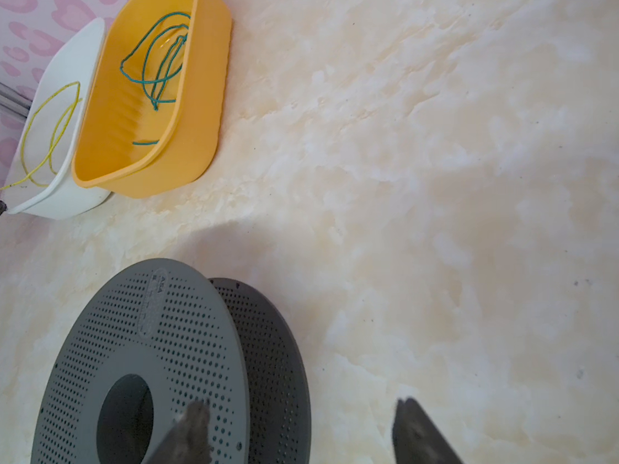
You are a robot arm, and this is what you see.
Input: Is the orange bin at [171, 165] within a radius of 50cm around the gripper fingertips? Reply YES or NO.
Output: YES
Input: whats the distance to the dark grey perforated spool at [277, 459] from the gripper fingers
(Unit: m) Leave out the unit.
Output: 0.170
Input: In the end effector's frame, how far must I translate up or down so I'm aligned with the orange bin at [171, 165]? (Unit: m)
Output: down by 0.031
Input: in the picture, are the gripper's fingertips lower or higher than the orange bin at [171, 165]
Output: lower
